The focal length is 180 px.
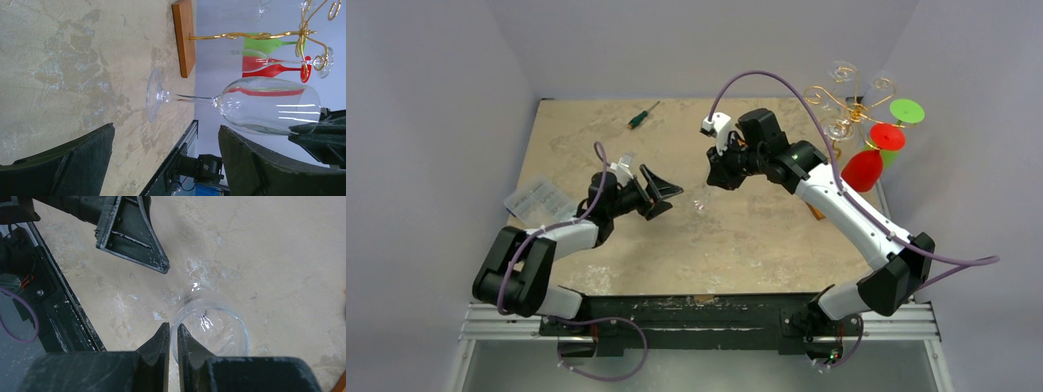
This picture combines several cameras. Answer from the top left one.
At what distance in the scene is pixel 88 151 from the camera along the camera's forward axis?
0.329ft

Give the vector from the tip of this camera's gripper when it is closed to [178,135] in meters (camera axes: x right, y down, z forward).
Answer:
(0.019, 0.098, 0.440)

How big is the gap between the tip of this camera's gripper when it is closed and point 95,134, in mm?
57

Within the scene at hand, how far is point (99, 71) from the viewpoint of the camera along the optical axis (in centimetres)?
23.0

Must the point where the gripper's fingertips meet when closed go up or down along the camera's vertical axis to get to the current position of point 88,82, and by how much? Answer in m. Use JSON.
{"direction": "up", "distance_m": 0.046}

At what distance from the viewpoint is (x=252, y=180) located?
8.3 centimetres

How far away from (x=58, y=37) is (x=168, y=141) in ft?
1.265

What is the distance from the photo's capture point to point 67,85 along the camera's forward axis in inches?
7.43

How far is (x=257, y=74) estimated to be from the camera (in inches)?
19.70

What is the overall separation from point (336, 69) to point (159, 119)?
665mm

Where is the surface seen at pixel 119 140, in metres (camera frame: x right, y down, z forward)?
(-0.092, 0.066, 0.284)

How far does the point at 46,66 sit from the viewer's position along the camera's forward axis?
0.166 m

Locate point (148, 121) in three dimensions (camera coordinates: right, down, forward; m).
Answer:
(-0.058, 0.047, 0.376)

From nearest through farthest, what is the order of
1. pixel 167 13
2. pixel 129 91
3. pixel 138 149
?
pixel 129 91 → pixel 138 149 → pixel 167 13

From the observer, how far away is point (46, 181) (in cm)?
6.7

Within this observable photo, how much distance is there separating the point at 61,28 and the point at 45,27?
1.6 cm

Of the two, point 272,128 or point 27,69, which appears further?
point 272,128

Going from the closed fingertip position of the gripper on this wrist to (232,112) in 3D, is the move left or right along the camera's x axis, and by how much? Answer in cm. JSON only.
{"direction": "right", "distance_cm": 7.4}

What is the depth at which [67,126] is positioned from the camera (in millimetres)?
194

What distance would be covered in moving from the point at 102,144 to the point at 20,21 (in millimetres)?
127

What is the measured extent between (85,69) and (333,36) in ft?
2.600

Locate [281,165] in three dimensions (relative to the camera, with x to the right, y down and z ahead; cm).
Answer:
(4.1, 2.5, 6.6)

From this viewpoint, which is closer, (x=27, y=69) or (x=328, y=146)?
(x=27, y=69)

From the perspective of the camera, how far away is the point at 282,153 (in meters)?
0.732

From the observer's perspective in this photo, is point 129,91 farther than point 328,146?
Yes

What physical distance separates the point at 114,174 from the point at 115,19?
0.238 metres

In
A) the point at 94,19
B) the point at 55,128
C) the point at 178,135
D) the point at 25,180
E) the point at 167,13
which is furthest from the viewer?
the point at 178,135
